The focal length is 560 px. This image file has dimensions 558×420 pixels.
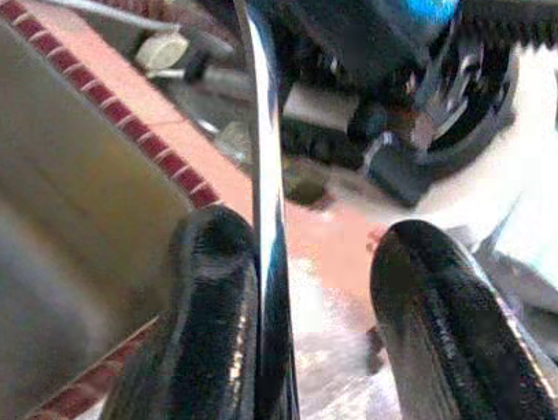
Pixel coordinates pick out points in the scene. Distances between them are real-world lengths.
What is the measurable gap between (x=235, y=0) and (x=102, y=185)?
379 millimetres

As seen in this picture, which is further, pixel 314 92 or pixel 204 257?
pixel 314 92

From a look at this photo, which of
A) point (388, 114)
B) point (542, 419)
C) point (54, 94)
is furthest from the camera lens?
point (54, 94)

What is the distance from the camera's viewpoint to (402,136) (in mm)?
118

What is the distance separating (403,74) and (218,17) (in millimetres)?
37

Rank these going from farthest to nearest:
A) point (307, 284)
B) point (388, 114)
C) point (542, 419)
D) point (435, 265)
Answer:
1. point (307, 284)
2. point (388, 114)
3. point (435, 265)
4. point (542, 419)

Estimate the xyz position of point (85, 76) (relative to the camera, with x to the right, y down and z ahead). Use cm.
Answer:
(-15.6, -10.7, 44.4)

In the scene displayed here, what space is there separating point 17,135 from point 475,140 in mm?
424

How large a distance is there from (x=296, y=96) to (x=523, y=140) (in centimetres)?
5.8

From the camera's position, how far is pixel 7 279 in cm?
44.4

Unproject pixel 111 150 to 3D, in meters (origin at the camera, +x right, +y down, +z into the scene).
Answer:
(-0.133, -0.047, 0.436)

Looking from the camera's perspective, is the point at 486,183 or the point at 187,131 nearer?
the point at 486,183

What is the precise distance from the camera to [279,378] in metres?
0.09

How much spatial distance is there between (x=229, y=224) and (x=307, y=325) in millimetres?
238

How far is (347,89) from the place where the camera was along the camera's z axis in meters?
0.12

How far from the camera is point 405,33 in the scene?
91 millimetres

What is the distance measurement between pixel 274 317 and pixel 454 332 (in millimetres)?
33

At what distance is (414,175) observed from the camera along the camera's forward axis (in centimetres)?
12.8

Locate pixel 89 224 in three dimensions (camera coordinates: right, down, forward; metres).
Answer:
(-0.157, 0.012, 0.455)

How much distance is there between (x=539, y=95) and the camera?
0.14 meters

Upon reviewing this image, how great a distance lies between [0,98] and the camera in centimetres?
45.2

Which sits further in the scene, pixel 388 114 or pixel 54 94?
pixel 54 94

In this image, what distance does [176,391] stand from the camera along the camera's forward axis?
0.196 ft
